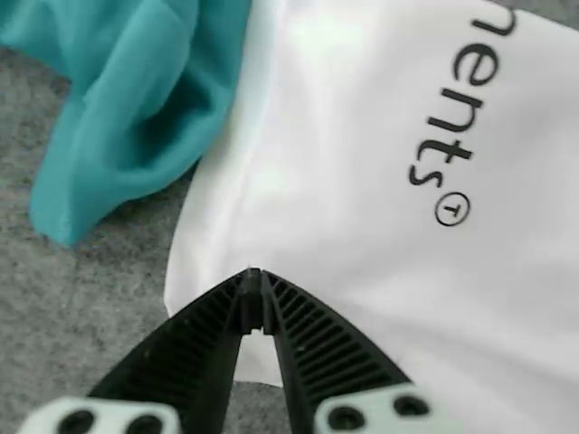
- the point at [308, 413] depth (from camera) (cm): 7.8
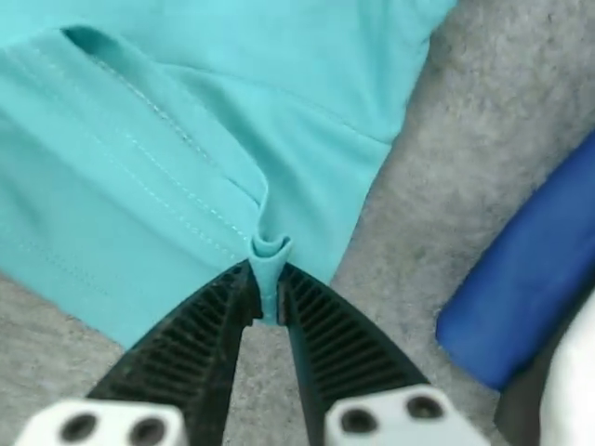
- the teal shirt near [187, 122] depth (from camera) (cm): 15.3
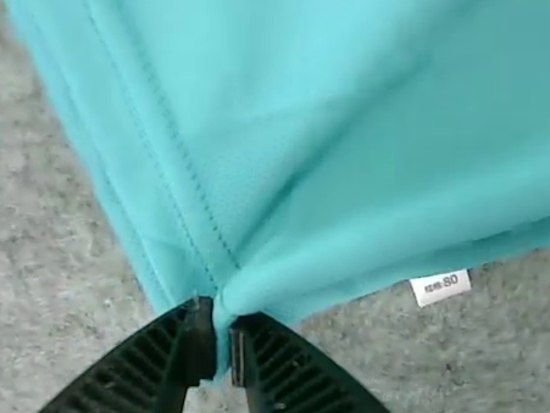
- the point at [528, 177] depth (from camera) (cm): 12.0
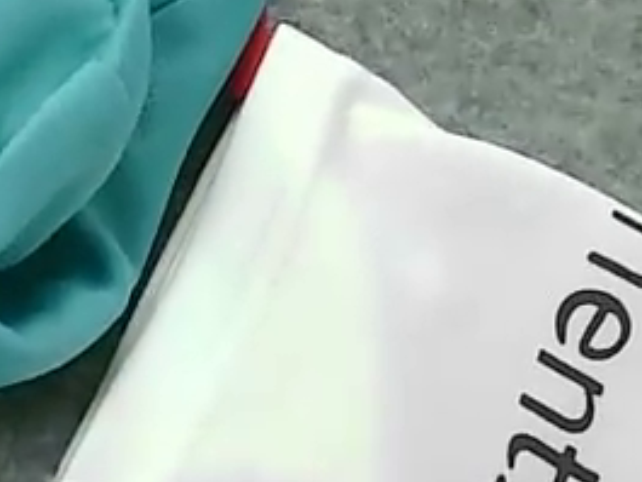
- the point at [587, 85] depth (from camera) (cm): 23.0
